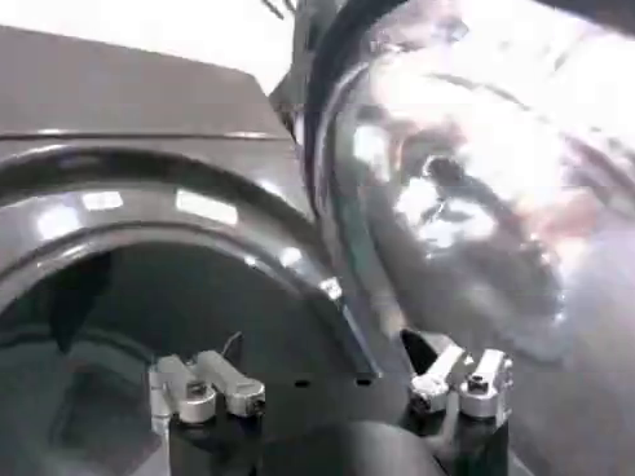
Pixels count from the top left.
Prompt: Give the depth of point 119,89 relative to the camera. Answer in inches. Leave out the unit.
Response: 20

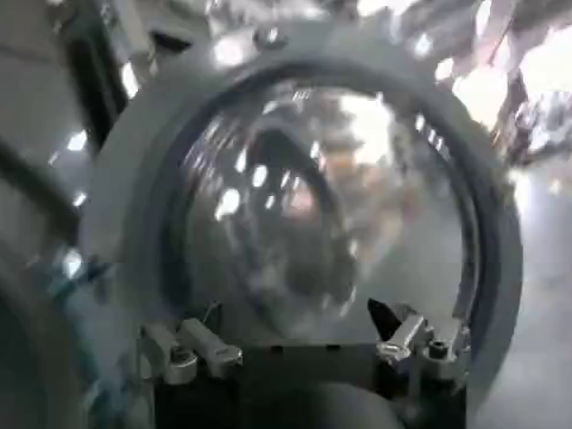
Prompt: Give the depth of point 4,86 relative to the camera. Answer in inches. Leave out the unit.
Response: 17

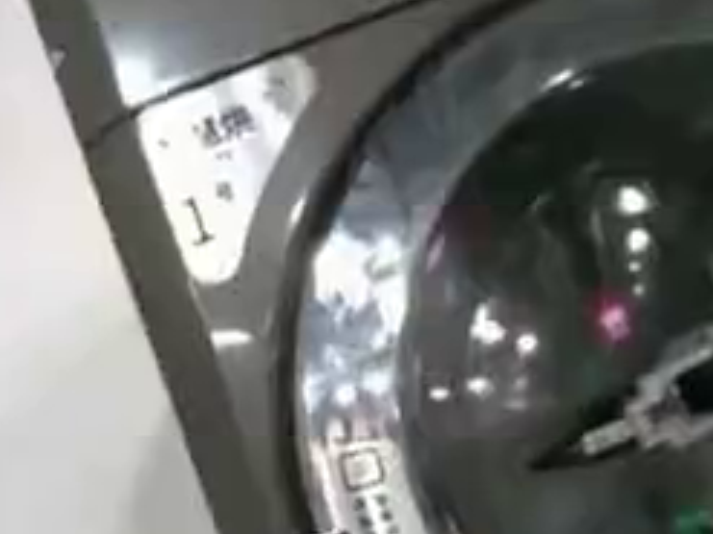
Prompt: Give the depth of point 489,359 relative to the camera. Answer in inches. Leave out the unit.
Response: 27

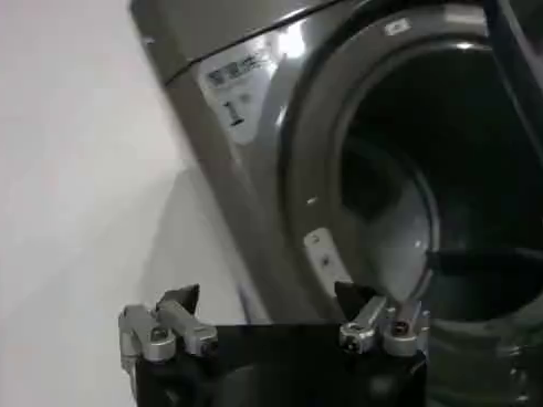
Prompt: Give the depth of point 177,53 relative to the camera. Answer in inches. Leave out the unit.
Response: 20

